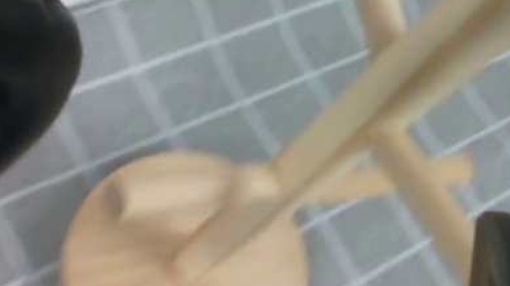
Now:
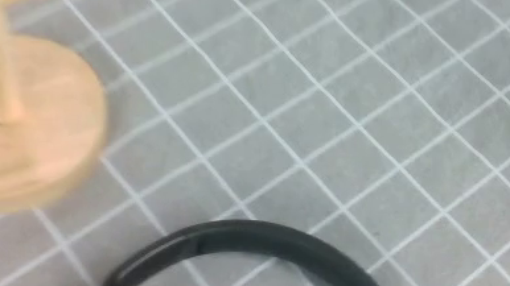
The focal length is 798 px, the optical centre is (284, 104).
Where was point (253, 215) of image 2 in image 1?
out of view
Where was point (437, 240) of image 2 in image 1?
out of view
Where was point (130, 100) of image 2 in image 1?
[318, 252]
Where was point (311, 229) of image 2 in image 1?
out of view
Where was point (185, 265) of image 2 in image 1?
out of view
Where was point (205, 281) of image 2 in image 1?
out of view
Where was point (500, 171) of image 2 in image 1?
out of view
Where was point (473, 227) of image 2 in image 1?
out of view
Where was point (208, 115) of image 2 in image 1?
out of view
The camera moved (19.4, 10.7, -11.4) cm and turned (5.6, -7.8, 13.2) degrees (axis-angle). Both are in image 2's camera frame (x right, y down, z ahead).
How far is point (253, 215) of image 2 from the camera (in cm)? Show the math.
Same point in image 1: out of view, so can't triangulate
Depth ≈ 47.0 cm
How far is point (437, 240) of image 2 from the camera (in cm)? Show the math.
Same point in image 1: out of view, so can't triangulate
Depth ≈ 46.8 cm
